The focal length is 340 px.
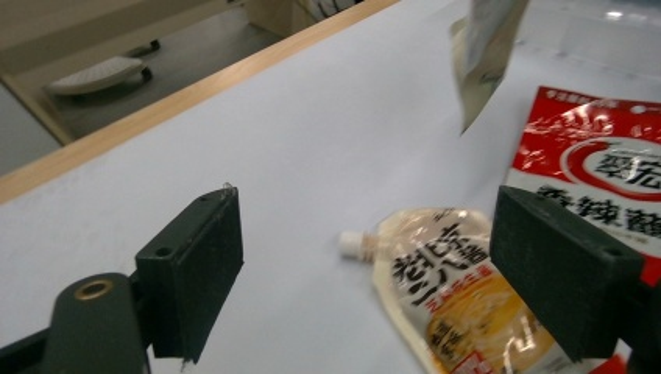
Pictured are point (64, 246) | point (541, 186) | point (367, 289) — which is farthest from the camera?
point (64, 246)

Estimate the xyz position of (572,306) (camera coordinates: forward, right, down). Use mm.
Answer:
(69, 50, 25)

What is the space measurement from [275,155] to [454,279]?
0.200 metres

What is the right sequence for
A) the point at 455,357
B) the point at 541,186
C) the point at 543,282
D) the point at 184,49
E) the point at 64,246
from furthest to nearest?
the point at 184,49, the point at 64,246, the point at 541,186, the point at 455,357, the point at 543,282

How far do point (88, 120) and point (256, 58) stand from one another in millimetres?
1413

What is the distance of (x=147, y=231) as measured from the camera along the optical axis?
28.6 centimetres

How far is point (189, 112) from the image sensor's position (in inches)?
15.61

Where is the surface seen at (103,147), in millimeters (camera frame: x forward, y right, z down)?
(401, -270, -47)

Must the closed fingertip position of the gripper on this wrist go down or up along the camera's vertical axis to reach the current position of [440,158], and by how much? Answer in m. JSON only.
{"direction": "up", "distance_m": 0.032}

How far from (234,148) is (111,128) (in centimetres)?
20.0

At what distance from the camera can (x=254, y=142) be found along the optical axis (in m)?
0.348

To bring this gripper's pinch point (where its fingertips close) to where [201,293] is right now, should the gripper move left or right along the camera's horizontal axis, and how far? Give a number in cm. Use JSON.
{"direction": "left", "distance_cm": 3.8}

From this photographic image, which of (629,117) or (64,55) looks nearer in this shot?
(629,117)

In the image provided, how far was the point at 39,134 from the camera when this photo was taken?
116.3 cm

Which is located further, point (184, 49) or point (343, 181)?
point (184, 49)

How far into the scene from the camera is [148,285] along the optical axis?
64mm

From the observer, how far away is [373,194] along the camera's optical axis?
0.939 ft

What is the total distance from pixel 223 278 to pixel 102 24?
54.98 inches

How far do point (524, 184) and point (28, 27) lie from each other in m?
1.379

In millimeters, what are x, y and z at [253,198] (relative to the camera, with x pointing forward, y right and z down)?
(298, -67, 11)

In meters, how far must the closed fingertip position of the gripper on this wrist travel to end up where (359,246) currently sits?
0.130

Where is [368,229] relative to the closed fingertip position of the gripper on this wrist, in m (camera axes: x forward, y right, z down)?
(0.151, 0.020, 0.027)

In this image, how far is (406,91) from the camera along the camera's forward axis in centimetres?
37.8

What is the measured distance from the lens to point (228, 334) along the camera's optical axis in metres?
0.221

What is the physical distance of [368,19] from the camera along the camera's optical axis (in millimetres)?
512

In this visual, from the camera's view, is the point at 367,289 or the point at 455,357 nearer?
the point at 455,357

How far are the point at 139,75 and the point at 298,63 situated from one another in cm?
164.7
